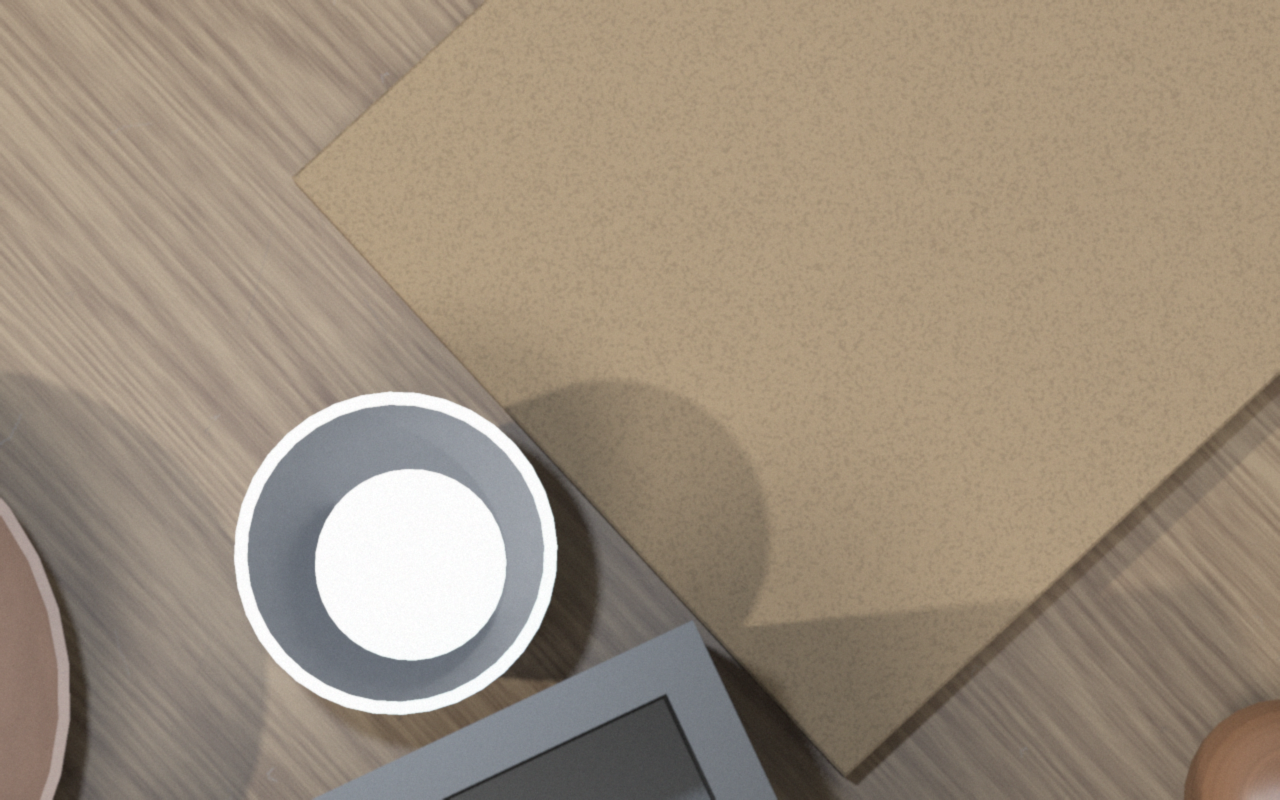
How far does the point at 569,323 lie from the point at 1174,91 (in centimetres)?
18.0

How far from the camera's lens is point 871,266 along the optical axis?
1.441m

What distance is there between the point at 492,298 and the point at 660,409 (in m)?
0.056

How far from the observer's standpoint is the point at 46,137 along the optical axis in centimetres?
146.7

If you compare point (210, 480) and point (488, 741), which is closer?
point (488, 741)

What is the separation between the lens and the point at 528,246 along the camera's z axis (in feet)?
4.730

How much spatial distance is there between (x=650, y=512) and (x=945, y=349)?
0.306 feet

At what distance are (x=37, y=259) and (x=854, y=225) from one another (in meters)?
0.231

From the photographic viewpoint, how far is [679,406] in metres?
1.439

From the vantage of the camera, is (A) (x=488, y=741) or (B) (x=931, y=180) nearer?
(A) (x=488, y=741)

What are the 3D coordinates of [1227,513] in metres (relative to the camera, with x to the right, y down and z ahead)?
(0.165, 0.032, 1.460)

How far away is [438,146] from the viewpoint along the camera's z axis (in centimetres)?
144.4

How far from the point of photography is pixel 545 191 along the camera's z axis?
4.734ft

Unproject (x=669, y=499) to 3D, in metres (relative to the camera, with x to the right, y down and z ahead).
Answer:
(0.008, 0.028, 1.437)

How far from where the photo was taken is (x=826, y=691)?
143.4 cm

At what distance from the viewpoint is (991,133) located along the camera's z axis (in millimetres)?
1444

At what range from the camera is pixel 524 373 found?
1.439 metres

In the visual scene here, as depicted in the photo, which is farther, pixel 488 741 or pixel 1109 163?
pixel 1109 163

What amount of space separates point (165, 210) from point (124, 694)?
5.38 inches

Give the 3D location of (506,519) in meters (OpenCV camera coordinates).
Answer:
(-0.037, 0.033, 1.433)
